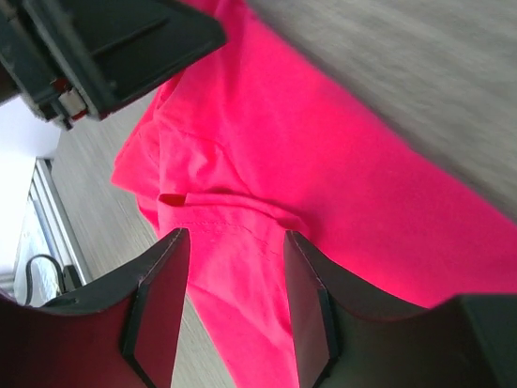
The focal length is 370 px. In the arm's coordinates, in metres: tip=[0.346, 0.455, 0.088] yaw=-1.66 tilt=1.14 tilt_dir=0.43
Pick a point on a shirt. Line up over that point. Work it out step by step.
Shirt: at (315, 176)
Going straight down, the gripper lands at: (313, 232)
Gap right in the picture ≈ 0.001 m
Gap up in the picture ≈ 0.029 m
Picture right, in the arm's axes = (cos(yaw), sin(yaw)) = (cos(-1.66), sin(-1.66)) = (-0.089, -0.996)
Picture up, in the arm's axes = (-sin(yaw), cos(yaw)) = (0.996, -0.089)
Move = gap right · picture right + gap up · picture up = 0.001 · (-0.089, -0.996) + 0.029 · (0.996, -0.089) = (0.029, -0.004) m
Goal = tip + move = (0.346, 0.455) + (0.029, -0.004) = (0.375, 0.451) m
Distance to move = √(0.029² + (-0.004)²) = 0.029 m
Already lined up (within 0.02 m)? 0.029 ≥ 0.02, so no
